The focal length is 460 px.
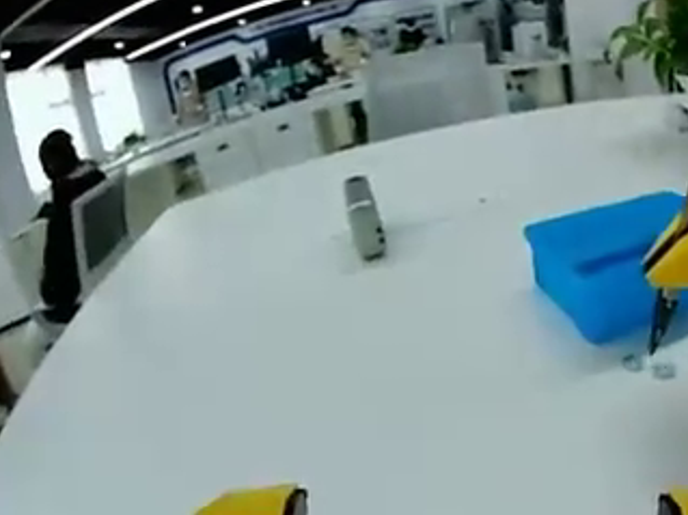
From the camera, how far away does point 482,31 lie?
127.96 inches

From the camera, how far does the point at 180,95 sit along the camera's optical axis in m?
4.922

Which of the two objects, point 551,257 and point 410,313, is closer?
point 551,257

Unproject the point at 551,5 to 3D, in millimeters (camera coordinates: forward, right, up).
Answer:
(3824, 1924, 2655)

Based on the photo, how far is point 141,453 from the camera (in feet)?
1.106

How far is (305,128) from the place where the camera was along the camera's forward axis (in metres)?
2.588

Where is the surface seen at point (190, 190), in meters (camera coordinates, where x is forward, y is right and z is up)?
(3.325, -1.191, 0.494)

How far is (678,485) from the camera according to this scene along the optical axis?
16.9 cm

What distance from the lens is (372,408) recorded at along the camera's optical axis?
311 millimetres

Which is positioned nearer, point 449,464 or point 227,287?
point 449,464

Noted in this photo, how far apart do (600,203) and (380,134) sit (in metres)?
1.191

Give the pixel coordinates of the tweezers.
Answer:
[658,326]

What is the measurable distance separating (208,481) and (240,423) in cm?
5.8

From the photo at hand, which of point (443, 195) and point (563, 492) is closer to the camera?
point (563, 492)

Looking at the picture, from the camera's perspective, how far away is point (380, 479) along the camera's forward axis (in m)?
0.252

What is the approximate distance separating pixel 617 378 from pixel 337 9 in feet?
17.963

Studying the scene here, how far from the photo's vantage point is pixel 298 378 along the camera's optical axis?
366 millimetres

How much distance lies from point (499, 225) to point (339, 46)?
4.977 m
